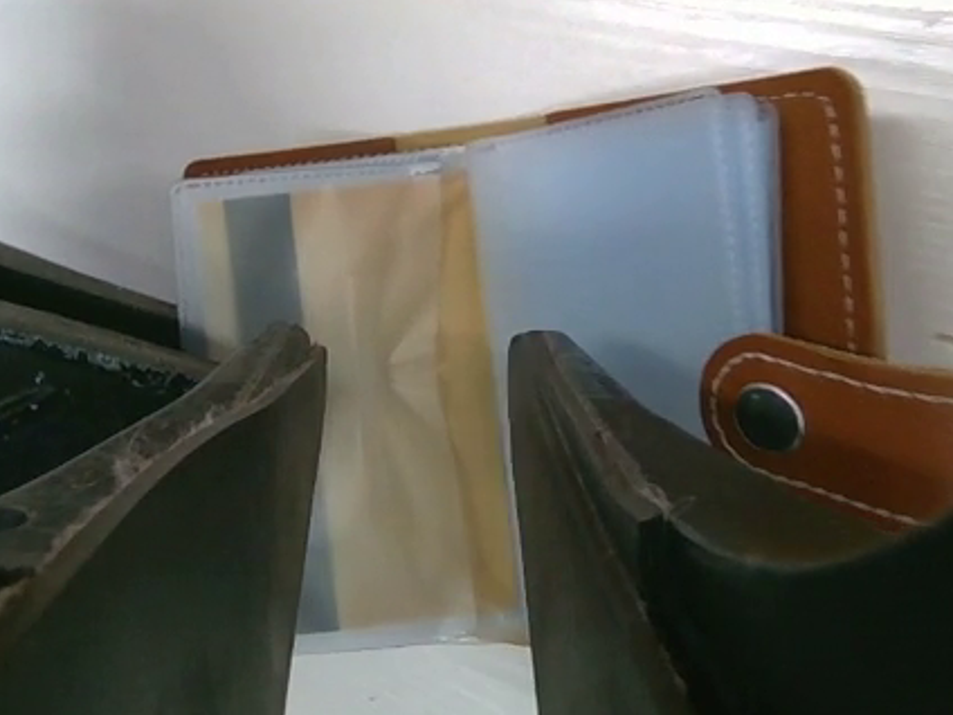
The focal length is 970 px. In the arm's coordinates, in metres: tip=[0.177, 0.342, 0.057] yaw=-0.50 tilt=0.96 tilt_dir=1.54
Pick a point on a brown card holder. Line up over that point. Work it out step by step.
Brown card holder: pixel (888, 446)
Spot straight below the gripper: (487, 333)
Gap right in the picture ≈ 0.066 m
Gap up in the picture ≈ -0.007 m
Picture right, in the arm's axes = (cos(yaw), sin(yaw)) = (cos(-0.50), sin(-0.50)) = (0.878, -0.479)
Picture up, in the arm's axes = (-sin(yaw), cos(yaw)) = (0.479, 0.878)
Move = gap right × picture right + gap up × picture up = 0.066 × (0.878, -0.479) + (-0.007) × (0.479, 0.878) = (0.055, -0.038) m
New position = tip + move = (0.177, 0.342) + (0.055, -0.038) = (0.232, 0.304) m
Distance to move = √(0.055² + (-0.038)²) = 0.067 m
Lined up before the move (within 0.02 m)? 0.067 ≥ 0.02, so no
